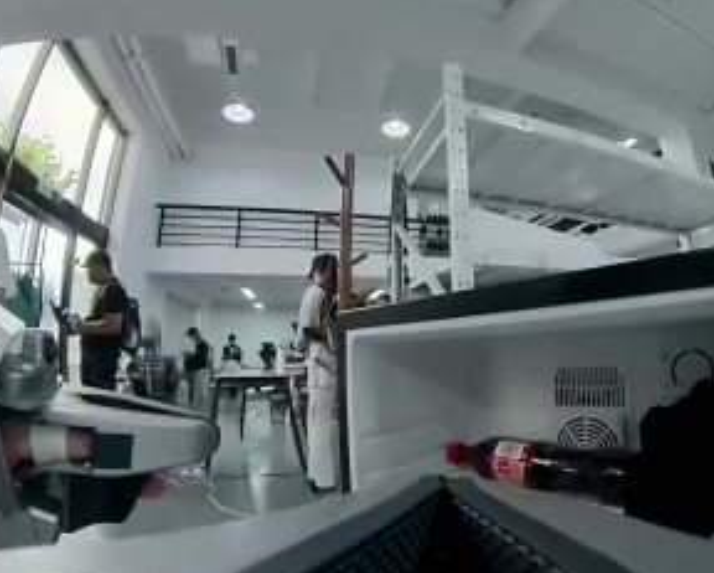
- distance from camera to the spot at pixel (251,83): 508cm
- measured distance the spot at pixel (405,561) to the spot at pixel (702,164): 297cm
- the spot at pixel (405,561) compared to the spot at pixel (209,48), nearer: The spot at pixel (405,561)
- farther one between the spot at pixel (402,167) and the spot at pixel (157,194): The spot at pixel (157,194)
- which nearer the spot at pixel (576,519) or the spot at pixel (702,164): The spot at pixel (576,519)
